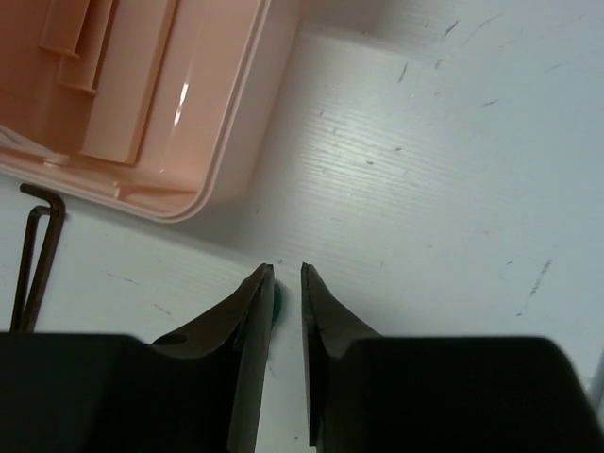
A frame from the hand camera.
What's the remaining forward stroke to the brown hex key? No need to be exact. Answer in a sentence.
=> The forward distance from the fingertips along the approach axis to the brown hex key is 6 cm.
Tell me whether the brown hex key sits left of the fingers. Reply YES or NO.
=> YES
